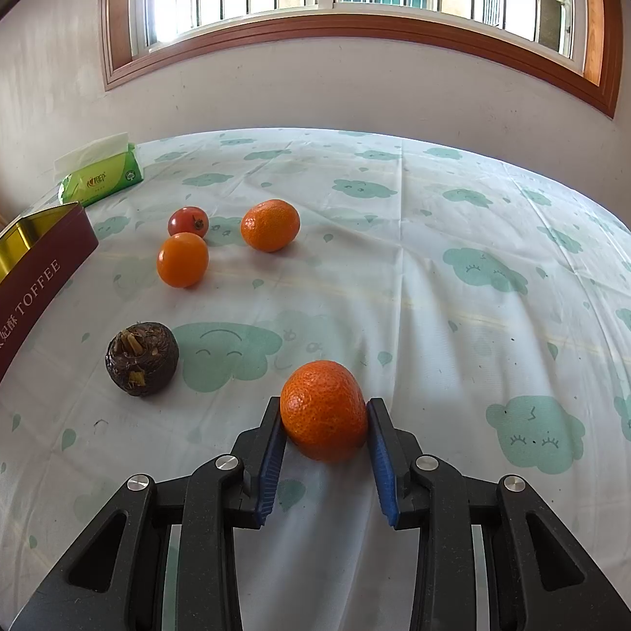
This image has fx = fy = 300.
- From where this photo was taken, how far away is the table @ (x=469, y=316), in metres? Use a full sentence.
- The table is at a depth of 0.166 m.
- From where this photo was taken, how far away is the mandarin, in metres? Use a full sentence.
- The mandarin is at a depth of 0.094 m.
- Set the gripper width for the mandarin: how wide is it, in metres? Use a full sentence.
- To fit around the mandarin, the fingers should spread 0.029 m.
